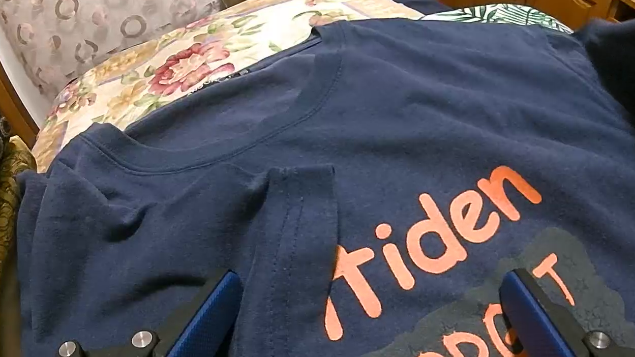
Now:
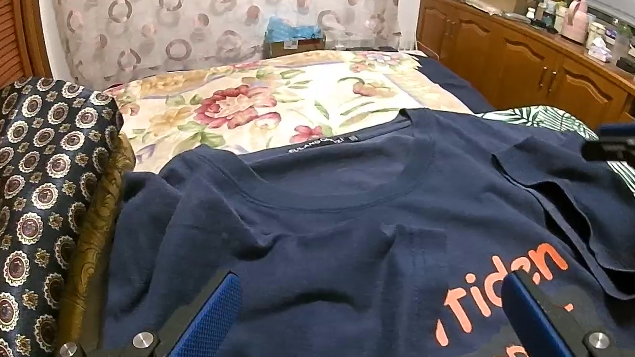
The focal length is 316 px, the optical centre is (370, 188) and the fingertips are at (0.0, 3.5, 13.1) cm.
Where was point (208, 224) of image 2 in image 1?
[69, 211]
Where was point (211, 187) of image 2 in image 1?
[70, 169]
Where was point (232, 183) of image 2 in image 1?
[109, 158]
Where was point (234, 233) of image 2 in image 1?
[96, 215]
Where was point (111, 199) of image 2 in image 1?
[7, 207]
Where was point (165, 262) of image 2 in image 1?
[36, 262]
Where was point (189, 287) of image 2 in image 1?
[62, 284]
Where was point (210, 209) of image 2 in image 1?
[68, 193]
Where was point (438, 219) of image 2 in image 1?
[341, 152]
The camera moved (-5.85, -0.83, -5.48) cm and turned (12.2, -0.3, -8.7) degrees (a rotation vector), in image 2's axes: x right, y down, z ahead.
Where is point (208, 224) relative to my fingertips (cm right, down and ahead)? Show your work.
Match in image 1: (69, 211)
Lens distortion: too large to triangulate
Depth ≈ 15.2 cm
Right of the camera ≈ -8.7 cm
Down from the camera ≈ 1.9 cm
From the fingertips = (right, down, depth) − fingertips = (-8.7, 1.9, 15.2) − (0.0, 3.5, 13.1) = (-8.7, -1.6, 2.1) cm
If I closed now, would that point be between the fingertips? no
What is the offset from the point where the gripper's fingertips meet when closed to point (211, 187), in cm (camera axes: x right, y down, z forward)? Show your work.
Match in image 1: (70, 169)
Lens distortion: too large to triangulate
Depth ≈ 16.5 cm
Right of the camera ≈ -9.1 cm
Down from the camera ≈ -0.1 cm
From the fingertips = (right, down, depth) − fingertips = (-9.1, -0.1, 16.5) − (0.0, 3.5, 13.1) = (-9.1, -3.6, 3.4) cm
If I closed now, would that point be between the fingertips? no
